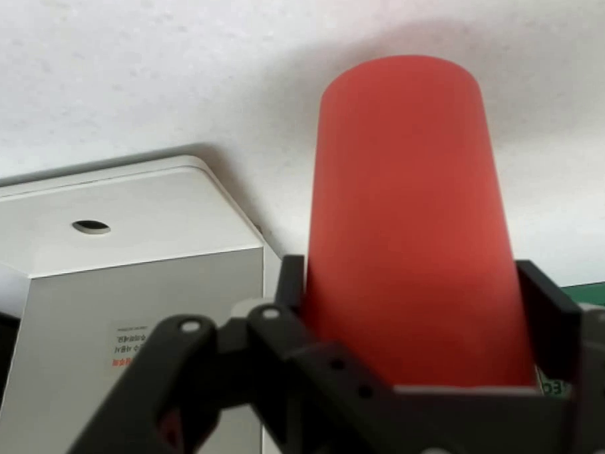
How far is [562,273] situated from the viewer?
45.2cm

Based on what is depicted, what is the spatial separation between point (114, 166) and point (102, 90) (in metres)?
0.062

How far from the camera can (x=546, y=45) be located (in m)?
0.202

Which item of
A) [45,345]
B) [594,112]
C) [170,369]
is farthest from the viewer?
[45,345]

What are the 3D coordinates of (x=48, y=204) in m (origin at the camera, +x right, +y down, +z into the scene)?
(-0.135, -0.012, 0.265)

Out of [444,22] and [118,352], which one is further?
[118,352]

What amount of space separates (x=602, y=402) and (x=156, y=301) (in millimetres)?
287

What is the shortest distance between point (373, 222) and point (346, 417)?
2.70 inches

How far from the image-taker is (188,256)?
13.12 inches

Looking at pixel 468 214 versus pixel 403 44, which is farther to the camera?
pixel 403 44

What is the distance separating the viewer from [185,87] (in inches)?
8.65

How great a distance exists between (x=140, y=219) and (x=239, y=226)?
57 mm

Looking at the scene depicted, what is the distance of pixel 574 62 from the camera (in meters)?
0.212

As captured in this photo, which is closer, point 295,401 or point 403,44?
point 295,401

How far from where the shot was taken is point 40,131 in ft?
0.804

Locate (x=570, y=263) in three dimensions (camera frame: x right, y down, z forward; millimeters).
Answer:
(241, 33, 431)

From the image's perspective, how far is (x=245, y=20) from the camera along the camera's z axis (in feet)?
0.618

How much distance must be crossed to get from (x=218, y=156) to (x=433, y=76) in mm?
139

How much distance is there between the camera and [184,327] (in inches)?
4.43

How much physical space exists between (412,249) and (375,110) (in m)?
0.051

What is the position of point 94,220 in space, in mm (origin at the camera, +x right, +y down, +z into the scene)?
(-119, -4, 284)

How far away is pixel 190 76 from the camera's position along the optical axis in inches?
8.43

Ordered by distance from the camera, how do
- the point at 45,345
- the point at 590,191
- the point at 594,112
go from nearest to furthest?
the point at 594,112 < the point at 590,191 < the point at 45,345
